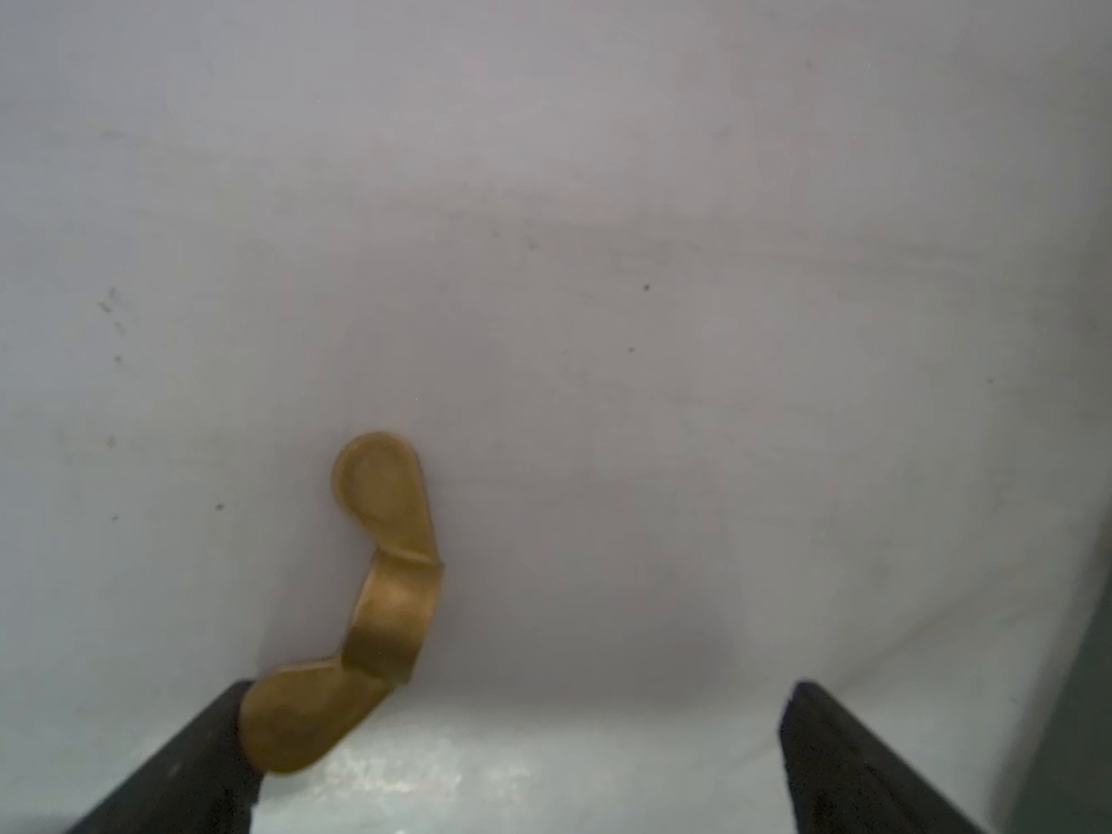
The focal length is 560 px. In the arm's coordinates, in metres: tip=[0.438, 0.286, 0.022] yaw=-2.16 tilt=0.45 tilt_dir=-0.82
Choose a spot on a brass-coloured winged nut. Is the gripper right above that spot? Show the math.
Brass-coloured winged nut: at (310, 701)
Spot straight below the gripper: (524, 698)
Gap right in the image ≈ -0.036 m
Gap up in the image ≈ 0.006 m
Image right, in the arm's axes = (cos(yaw), sin(yaw)) = (cos(-2.16), sin(-2.16)) = (-0.556, -0.831)
Image up, in the arm's axes = (-sin(yaw), cos(yaw)) = (0.831, -0.556)
Move = gap right × image right + gap up × image up = -0.036 × (-0.556, -0.831) + 0.006 × (0.831, -0.556) = (0.025, 0.027) m
Target = tip + move = (0.438, 0.286) + (0.025, 0.027) = (0.463, 0.313) m
Length of the move = √(0.025² + 0.027²) = 0.037 m
Lined up (within 0.02 m)? 0.037 ≥ 0.02, so no
